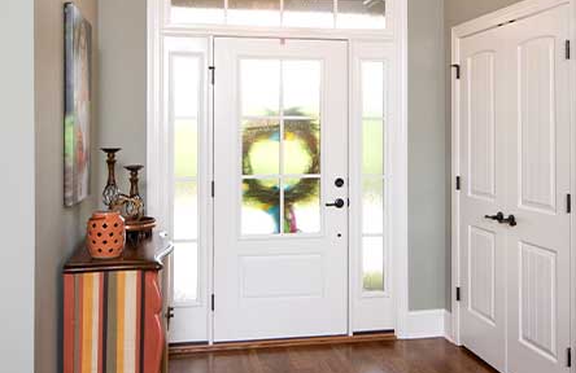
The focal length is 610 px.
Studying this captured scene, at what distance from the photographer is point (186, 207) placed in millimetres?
4021

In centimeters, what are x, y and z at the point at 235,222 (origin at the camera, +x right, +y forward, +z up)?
(-35, 407, -23)

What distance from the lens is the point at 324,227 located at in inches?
165

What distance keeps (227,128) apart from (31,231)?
2.01 metres

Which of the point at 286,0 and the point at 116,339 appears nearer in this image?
the point at 116,339

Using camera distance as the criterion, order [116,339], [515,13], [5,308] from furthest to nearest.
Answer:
1. [515,13]
2. [116,339]
3. [5,308]

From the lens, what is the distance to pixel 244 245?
4097 mm

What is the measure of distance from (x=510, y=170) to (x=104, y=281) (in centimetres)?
225

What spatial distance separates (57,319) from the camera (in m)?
2.58

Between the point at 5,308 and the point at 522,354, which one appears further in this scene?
the point at 522,354

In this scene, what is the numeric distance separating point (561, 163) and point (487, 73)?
0.91 m

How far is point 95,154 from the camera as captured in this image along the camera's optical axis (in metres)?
3.74

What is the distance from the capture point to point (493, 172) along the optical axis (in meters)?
3.62

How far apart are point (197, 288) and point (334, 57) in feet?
5.92

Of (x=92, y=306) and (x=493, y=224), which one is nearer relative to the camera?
(x=92, y=306)

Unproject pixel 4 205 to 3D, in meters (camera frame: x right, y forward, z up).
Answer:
(-0.98, 2.11, -0.06)

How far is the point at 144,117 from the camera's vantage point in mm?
3876

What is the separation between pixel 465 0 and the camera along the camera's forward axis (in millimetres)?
3905

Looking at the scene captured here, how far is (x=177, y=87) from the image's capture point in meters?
3.96

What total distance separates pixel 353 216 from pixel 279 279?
660mm

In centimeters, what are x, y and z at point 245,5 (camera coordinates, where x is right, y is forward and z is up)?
(-28, 400, 121)

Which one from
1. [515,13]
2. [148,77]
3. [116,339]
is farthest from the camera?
[148,77]

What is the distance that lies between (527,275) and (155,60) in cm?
256
